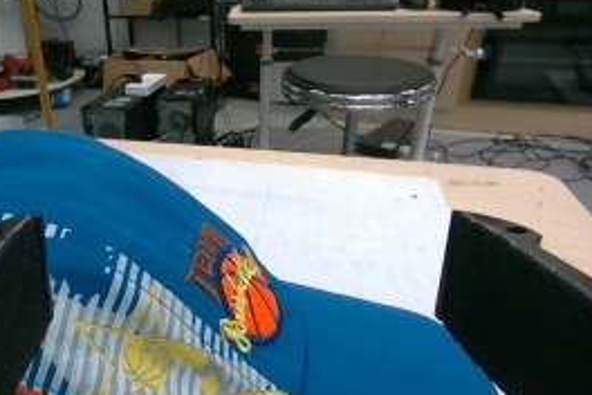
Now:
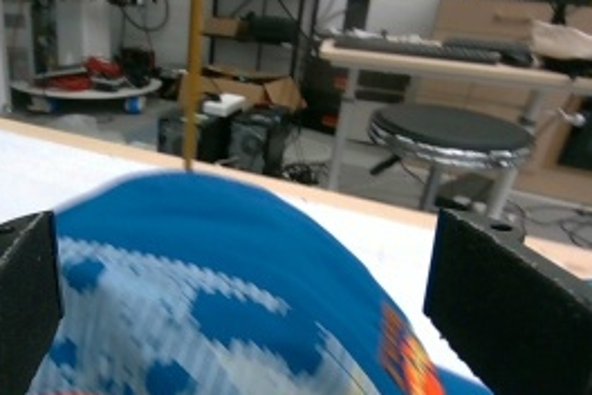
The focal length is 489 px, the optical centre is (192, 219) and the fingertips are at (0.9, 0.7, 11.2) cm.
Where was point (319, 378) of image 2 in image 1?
[112, 298]
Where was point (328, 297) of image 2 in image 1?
[135, 223]
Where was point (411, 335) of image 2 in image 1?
[239, 252]
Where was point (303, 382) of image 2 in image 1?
[97, 305]
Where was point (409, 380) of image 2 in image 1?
[227, 292]
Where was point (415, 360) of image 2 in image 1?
[240, 273]
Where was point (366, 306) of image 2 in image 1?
[180, 229]
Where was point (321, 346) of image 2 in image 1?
[112, 268]
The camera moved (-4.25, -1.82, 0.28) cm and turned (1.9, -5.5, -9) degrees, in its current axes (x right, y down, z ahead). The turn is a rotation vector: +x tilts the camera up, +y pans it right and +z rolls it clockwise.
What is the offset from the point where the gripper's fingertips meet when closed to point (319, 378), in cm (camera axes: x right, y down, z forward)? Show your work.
In image 1: (112, 298)
Lens distortion: small
Without the rotation = (112, 298) rotated by (-1.9, 5.5, 9) degrees = (147, 304)
Disparity in x = 147 - 319 = -172 px
Pixels from centre = 147 - 192 = -45 px
Depth = (focal length × move right - pixels from centre × move ahead) / disparity = (489 × (-4.25) - (-45) × 0.28) / (-172) = (-2078.25 - (-12.6)) / (-172) = -2065.65 / (-172) = 12.0 cm
Right of the camera = (x - centre x) × depth / focal length = (319 - 192) × 12.0 / 489 = 3.1 cm
Down from the camera = (y - centre y) × depth / focal length = (378 - 219) × 12.0 / 489 = 3.9 cm
From the fingertips = (right, down, depth) - fingertips = (3.1, 3.9, 12.0) - (0.9, 0.7, 11.2) = (2.2, 3.2, 0.8) cm
Would the fingertips close on that exact spot? no
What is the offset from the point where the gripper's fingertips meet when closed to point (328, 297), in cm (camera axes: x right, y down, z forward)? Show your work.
In image 1: (135, 223)
Lens distortion: small
Without the rotation = (135, 223) rotated by (-1.9, 5.5, 9) degrees = (181, 234)
Disparity in x = 181 - 328 = -147 px
Pixels from centre = 181 - 192 = -11 px
Depth = (focal length × move right - pixels from centre × move ahead) / disparity = (489 × (-4.25) - (-11) × 0.28) / (-147) = (-2078.25 - (-3.08)) / (-147) = -2075.17 / (-147) = 14.1 cm
Right of the camera = (x - centre x) × depth / focal length = (328 - 192) × 14.1 / 489 = 3.9 cm
Down from the camera = (y - centre y) × depth / focal length = (297 - 219) × 14.1 / 489 = 2.2 cm
From the fingertips = (right, down, depth) - fingertips = (3.9, 2.2, 14.1) - (0.9, 0.7, 11.2) = (3.0, 1.5, 2.9) cm
Would the fingertips close on that exact spot? no
